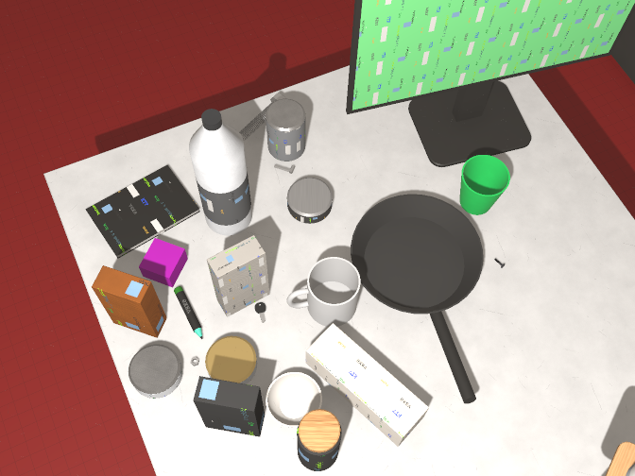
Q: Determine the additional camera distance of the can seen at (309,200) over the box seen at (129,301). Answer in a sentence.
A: Relative to the camera, the can seen at (309,200) is deeper than the box seen at (129,301) by 0.22 m.
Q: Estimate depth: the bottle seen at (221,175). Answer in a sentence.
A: The bottle seen at (221,175) has a depth from the camera of 1.26 m.
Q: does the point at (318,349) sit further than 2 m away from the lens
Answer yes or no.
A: No.
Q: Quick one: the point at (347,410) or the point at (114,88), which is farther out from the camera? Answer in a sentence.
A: Out of the point at (114,88) and the point at (347,410), the one further from the camera is the point at (114,88).
